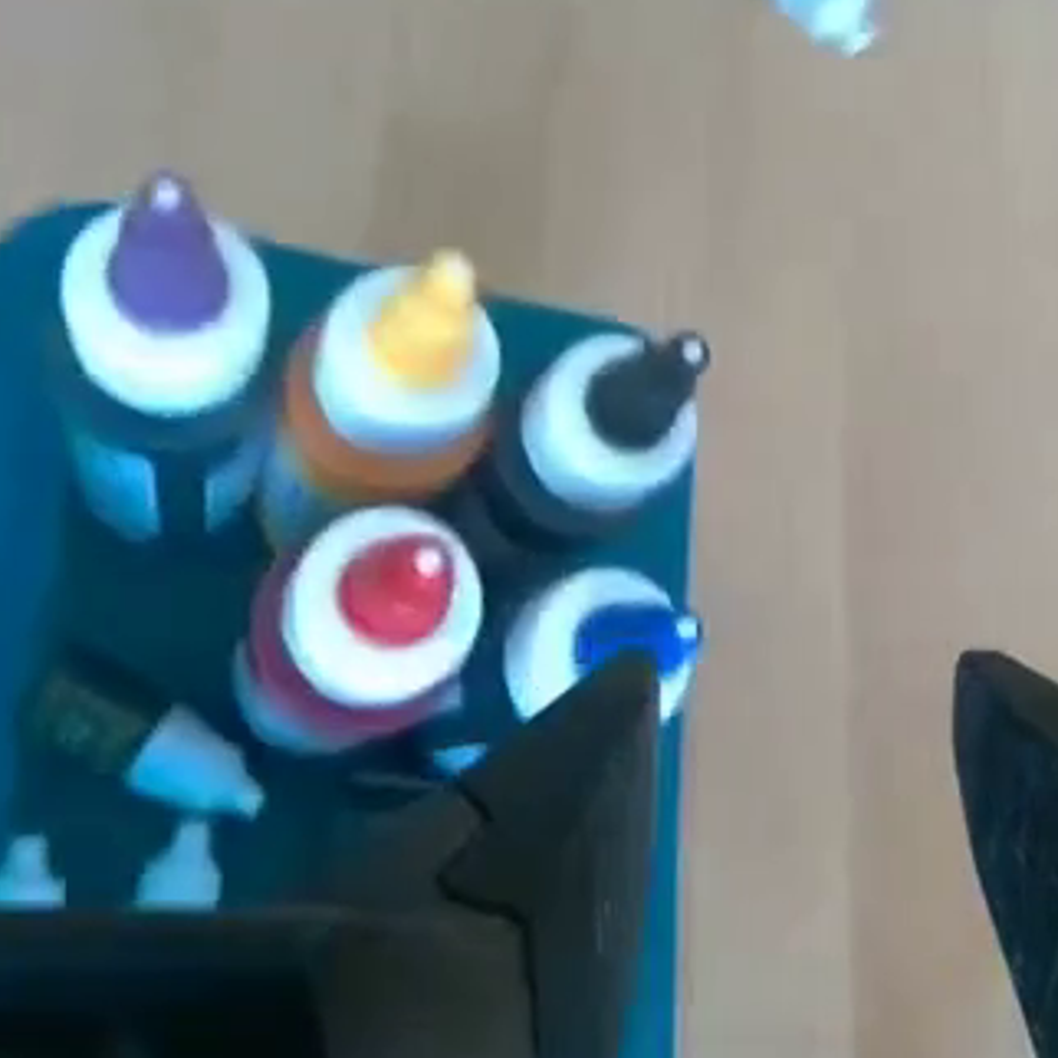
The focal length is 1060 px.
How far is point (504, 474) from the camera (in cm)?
18.4
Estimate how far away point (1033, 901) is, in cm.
8.5
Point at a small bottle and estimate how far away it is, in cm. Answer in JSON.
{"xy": [159, 379], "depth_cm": 15.7}
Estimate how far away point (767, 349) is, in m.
0.32
